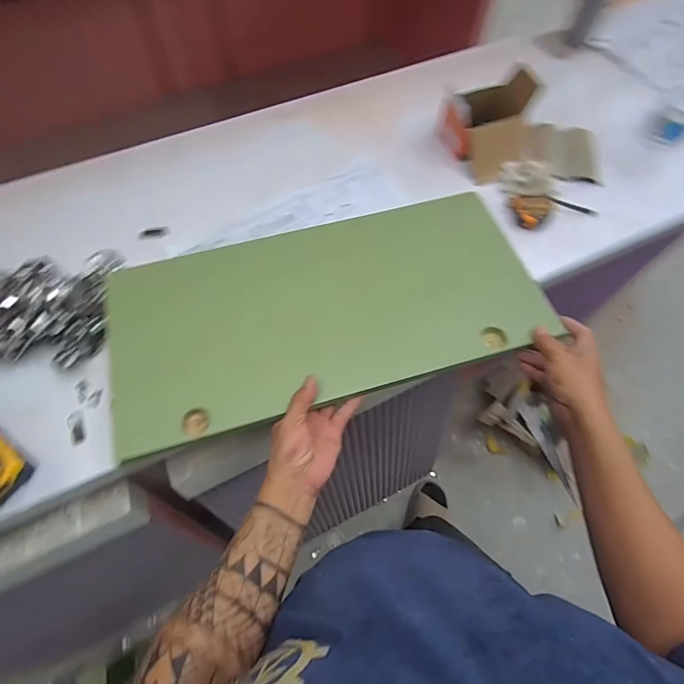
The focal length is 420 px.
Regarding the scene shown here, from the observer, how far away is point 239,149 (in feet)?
2.570

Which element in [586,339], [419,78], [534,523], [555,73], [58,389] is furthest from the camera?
[534,523]

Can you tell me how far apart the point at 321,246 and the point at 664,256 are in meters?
1.367

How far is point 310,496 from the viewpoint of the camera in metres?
0.486

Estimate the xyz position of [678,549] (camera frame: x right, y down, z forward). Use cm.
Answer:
(31.4, 19.4, 39.3)

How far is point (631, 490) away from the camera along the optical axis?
433 mm

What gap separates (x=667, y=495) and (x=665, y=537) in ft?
4.254

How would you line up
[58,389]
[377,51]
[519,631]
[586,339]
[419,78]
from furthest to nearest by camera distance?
1. [377,51]
2. [419,78]
3. [58,389]
4. [586,339]
5. [519,631]

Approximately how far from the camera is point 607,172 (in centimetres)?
92.1

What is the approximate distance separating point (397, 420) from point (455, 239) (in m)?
0.746

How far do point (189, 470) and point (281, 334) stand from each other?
0.961ft

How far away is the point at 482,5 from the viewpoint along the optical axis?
1.587 meters

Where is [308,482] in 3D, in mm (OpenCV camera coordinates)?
(-39, 163, 488)

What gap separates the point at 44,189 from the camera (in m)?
0.754

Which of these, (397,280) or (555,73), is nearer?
(397,280)

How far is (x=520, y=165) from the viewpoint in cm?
76.5

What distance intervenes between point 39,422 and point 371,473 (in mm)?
983

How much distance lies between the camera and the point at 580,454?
47.6 centimetres

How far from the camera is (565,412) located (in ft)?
1.620

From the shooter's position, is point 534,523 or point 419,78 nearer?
point 419,78

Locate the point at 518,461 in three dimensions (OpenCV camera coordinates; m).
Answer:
(0.600, 0.405, 1.430)

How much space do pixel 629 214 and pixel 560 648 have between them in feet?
2.982

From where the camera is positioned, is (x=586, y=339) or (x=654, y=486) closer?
(x=586, y=339)
